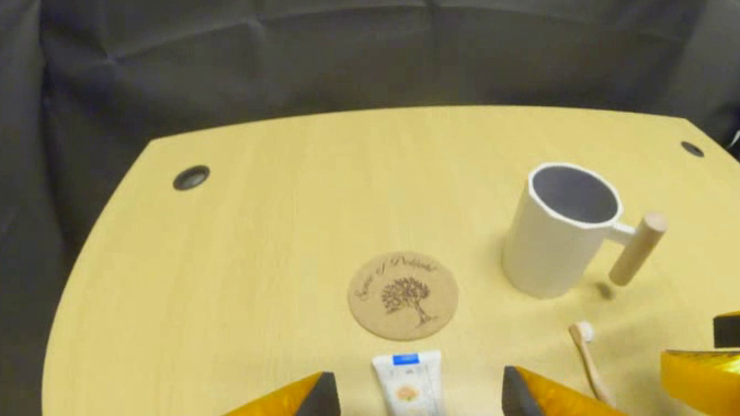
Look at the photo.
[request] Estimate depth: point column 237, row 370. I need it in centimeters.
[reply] 24.5
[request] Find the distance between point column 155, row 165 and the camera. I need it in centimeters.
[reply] 50.6
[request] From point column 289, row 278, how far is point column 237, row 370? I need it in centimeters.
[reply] 11.0
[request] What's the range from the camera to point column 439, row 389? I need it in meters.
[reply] 0.222
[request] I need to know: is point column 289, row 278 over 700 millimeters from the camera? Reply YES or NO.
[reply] NO
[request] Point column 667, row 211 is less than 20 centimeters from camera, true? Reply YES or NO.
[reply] NO
